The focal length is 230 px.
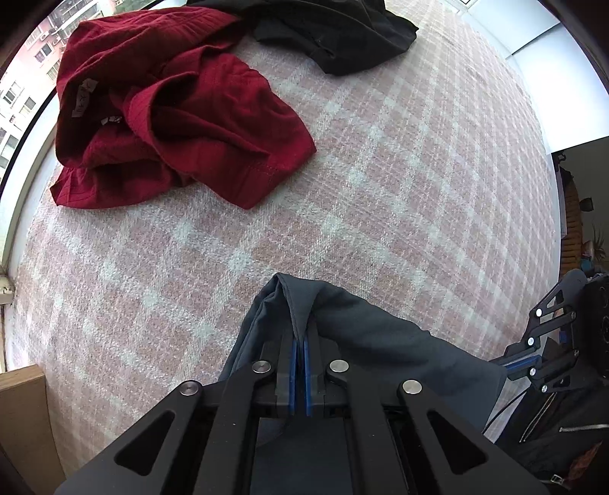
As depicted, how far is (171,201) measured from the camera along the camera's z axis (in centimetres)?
18.0

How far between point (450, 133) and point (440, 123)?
0.022 metres

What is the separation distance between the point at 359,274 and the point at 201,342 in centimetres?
15.9

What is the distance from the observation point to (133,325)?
0.174m

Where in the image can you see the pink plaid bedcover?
[380, 213]

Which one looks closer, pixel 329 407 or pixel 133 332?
pixel 329 407

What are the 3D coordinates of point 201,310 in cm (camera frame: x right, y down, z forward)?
(-8.6, 4.5, 18.6)

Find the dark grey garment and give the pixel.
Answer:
(365, 342)

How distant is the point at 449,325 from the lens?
241 mm

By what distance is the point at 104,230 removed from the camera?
16.6cm

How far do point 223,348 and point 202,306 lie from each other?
42 millimetres

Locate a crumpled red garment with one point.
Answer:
[171, 114]

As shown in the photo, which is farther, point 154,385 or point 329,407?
point 154,385

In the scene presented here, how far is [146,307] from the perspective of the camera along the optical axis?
17.5cm

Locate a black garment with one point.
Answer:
(335, 34)

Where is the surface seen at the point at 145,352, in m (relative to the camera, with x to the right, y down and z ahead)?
(-0.152, 0.091, 0.177)

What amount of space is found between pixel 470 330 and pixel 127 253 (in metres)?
0.415

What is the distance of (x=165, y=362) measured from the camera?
0.181 m

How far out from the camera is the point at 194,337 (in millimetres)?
186

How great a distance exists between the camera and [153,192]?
6.26 inches
